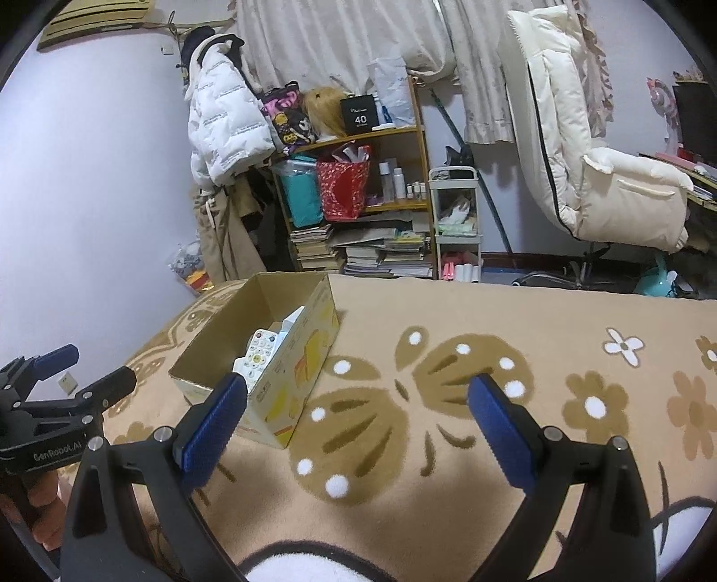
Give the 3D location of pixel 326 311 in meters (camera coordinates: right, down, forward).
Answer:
(-0.047, 0.021, 0.416)

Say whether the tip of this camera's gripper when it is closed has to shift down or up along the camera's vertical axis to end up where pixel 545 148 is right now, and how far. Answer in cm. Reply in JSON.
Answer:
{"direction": "up", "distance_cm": 42.4}

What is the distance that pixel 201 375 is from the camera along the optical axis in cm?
33.4

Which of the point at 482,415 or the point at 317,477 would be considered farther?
the point at 317,477

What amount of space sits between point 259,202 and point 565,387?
1.42m

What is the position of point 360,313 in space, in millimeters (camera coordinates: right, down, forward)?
(6, 28, 505)

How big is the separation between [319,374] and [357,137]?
3.106 ft

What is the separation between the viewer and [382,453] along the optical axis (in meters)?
0.27

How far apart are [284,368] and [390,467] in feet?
0.53

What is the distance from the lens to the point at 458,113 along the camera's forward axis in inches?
39.52

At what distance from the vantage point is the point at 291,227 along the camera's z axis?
1.28m

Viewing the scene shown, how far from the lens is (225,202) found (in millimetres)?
1141

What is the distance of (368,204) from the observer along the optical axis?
1.15 meters

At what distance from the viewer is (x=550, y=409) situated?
0.25m

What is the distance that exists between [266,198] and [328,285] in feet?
3.68

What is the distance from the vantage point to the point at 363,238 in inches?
48.91

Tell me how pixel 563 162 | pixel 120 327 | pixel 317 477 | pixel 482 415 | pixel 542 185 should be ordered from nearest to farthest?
pixel 482 415 → pixel 317 477 → pixel 563 162 → pixel 542 185 → pixel 120 327

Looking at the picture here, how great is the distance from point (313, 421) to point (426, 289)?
334 millimetres

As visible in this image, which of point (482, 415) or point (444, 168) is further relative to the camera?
point (444, 168)

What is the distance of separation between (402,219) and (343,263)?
1.201 feet

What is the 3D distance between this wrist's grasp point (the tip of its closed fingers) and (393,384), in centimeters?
24.5

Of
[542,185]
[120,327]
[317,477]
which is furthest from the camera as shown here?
[120,327]

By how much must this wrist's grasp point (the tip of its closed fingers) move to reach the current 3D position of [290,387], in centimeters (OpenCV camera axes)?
(-8.0, 7.1, 18.2)

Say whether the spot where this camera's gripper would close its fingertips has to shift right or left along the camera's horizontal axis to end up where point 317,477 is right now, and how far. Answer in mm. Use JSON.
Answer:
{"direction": "left", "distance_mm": 45}

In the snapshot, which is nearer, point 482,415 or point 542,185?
point 482,415

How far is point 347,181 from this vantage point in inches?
39.68

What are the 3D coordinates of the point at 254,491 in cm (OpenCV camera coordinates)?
(-11.8, 22.3, 24.4)
